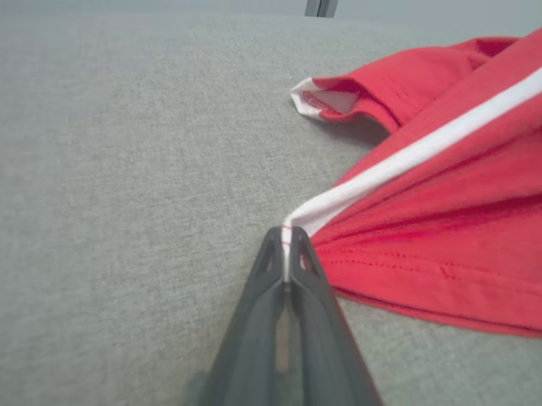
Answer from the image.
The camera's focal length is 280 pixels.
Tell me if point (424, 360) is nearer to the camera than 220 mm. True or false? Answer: true
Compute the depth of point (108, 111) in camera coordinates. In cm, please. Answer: Somewhere near 13.9 cm.
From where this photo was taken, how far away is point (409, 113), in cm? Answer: Maybe 13.1 cm.
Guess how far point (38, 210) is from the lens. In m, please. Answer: Close to 0.104 m.
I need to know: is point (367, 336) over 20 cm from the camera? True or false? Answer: false
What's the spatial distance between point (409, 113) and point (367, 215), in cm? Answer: roughly 6.1 cm
